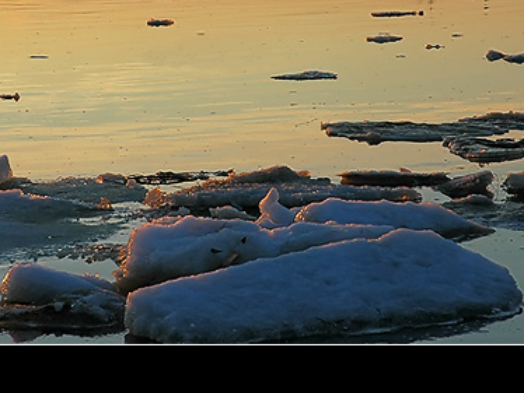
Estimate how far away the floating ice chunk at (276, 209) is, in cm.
747.7
